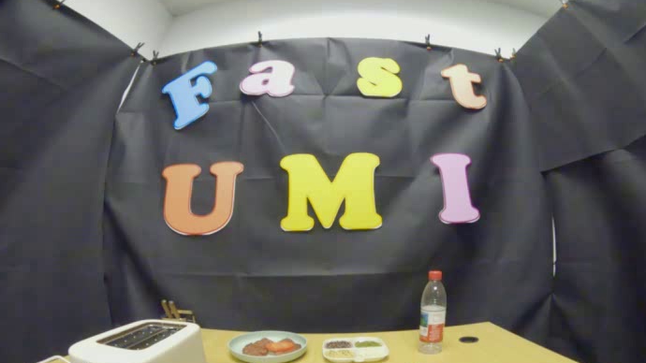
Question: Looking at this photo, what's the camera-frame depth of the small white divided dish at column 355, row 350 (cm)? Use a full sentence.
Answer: Seen from the camera, the small white divided dish at column 355, row 350 lies at a depth of 60.7cm.

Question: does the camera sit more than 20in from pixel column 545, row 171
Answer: Yes.

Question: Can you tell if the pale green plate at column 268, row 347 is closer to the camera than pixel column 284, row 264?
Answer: Yes.

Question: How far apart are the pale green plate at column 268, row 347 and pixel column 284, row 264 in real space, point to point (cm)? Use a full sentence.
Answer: The segment joining the pale green plate at column 268, row 347 and pixel column 284, row 264 has a length of 38.8cm.

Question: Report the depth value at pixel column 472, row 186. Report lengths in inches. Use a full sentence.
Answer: The distance from the camera to pixel column 472, row 186 is 41.0in.

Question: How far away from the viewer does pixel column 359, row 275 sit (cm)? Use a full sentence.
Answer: The distance from the camera to pixel column 359, row 275 is 96.6cm.

